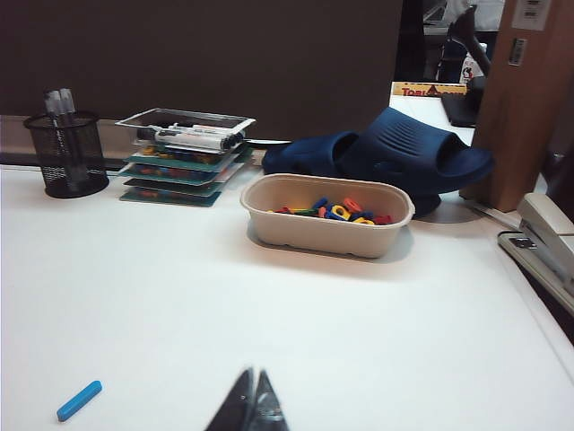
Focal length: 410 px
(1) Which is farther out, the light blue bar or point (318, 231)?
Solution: point (318, 231)
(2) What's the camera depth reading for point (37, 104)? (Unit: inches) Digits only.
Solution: 28.9
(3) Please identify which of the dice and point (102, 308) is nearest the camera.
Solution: No dice visible.
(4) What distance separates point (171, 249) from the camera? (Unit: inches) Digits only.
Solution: 17.8
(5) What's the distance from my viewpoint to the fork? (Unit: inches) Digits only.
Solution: Not visible.
